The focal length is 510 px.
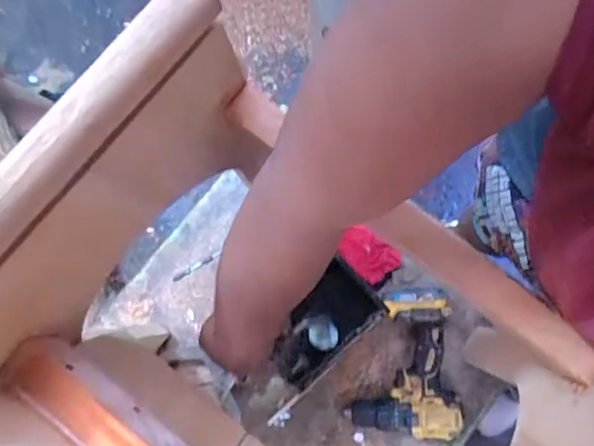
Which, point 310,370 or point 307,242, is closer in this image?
point 307,242

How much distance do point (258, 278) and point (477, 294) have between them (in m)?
0.197

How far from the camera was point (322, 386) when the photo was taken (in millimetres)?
847

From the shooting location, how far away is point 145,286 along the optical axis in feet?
2.933

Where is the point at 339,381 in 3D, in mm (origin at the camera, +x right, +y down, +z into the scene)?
(73, 263, 846)

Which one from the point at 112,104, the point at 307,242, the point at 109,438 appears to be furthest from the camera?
the point at 109,438

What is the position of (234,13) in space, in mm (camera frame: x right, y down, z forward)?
(-179, -614, 1489)

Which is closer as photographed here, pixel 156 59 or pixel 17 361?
pixel 156 59

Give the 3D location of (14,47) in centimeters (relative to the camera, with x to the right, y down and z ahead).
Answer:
(-83.4, -52.3, 158.2)

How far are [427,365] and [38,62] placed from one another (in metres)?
1.437

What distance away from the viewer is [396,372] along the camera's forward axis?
835mm

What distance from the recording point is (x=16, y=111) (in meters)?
1.377

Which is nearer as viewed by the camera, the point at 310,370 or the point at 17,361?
the point at 17,361

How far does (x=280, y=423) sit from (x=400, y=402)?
0.657 feet

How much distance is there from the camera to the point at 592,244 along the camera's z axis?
276mm

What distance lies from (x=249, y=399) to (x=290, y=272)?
0.512 metres

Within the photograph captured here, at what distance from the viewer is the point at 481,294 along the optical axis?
1.456 feet

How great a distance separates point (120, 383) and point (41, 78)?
1312 mm

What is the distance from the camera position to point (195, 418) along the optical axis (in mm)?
553

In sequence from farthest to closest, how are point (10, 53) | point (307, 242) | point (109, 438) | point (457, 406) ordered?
point (10, 53)
point (457, 406)
point (109, 438)
point (307, 242)

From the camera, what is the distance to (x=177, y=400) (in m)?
0.564

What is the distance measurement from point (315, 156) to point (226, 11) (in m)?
1.310

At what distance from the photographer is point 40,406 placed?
43.9 centimetres
